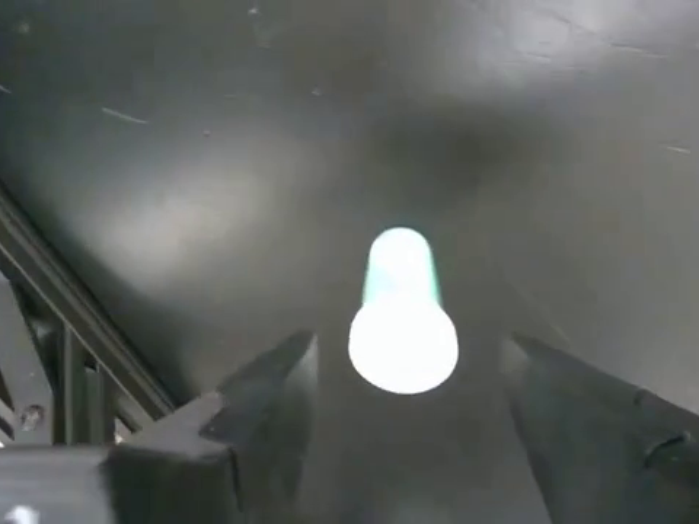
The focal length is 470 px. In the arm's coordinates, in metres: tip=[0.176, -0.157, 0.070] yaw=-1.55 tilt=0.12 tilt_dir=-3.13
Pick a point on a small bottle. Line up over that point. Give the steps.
Small bottle: at (404, 338)
Going straight down, the gripper lands at: (409, 329)
Error right in the image ≈ -0.002 m
Error up in the image ≈ -0.002 m
Image right, in the arm's axes = (cos(yaw), sin(yaw)) = (cos(-1.55), sin(-1.55)) = (0.021, -1.000)
Image up, in the arm's axes = (-sin(yaw), cos(yaw)) = (1.000, 0.021)
Move = error right × image right + error up × image up = -0.002 × (0.021, -1.000) + (-0.002) × (1.000, 0.021) = (-0.002, 0.002) m
New position = tip + move = (0.176, -0.157) + (-0.002, 0.002) = (0.174, -0.155) m
Distance to move = √((-0.002)² + 0.002²) = 0.003 m
Lined up before the move (within 0.02 m)? 0.003 < 0.02, so yes
